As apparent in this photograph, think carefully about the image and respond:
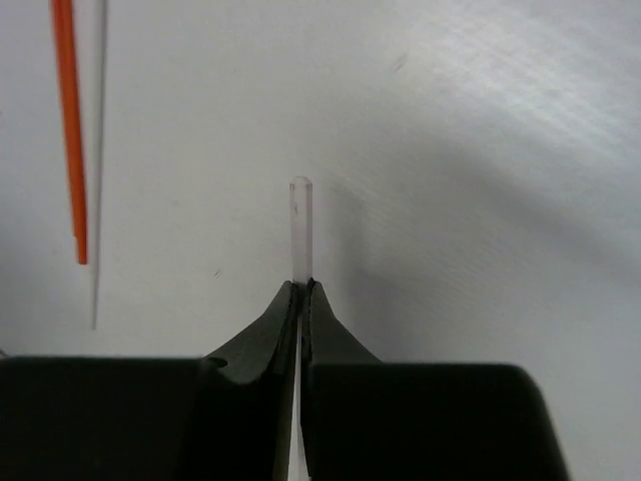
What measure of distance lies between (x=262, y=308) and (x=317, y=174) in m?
0.090

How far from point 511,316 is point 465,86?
11.1 centimetres

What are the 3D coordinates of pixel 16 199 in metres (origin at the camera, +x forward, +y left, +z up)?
(0.300, 0.236, 0.036)

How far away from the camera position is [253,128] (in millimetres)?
215

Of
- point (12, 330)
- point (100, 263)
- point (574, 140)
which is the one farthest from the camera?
point (12, 330)

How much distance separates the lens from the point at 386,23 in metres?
0.179

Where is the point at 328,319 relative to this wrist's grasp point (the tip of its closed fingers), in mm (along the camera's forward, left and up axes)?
(-47, -8, -2)

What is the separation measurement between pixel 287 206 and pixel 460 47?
0.374 feet

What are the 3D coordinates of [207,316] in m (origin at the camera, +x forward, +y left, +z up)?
(0.260, 0.075, -0.046)

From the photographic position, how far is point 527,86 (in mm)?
166

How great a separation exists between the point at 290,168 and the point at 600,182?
0.144 metres

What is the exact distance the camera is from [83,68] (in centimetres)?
24.6

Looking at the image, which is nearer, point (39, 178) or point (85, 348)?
point (39, 178)

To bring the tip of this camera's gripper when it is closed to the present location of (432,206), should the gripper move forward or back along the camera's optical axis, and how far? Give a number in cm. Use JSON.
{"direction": "forward", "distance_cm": 4.3}

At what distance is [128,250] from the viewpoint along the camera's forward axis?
271mm

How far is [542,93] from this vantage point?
0.164 m

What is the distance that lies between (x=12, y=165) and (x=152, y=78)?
0.498 ft

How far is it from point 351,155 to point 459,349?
0.378ft

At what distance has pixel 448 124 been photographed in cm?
18.0

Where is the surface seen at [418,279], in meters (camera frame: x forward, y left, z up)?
(0.203, -0.050, -0.017)

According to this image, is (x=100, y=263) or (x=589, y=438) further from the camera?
(x=100, y=263)

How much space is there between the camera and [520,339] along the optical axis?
193 millimetres

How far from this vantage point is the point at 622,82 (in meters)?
0.154

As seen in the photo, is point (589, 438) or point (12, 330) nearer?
point (589, 438)

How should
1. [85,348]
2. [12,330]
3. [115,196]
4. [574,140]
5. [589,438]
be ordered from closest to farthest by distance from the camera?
[574,140], [589,438], [115,196], [85,348], [12,330]

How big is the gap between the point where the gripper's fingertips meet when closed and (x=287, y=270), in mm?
82

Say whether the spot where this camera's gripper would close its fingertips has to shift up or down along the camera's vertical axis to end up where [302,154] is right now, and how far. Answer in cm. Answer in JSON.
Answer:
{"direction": "up", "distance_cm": 6.5}
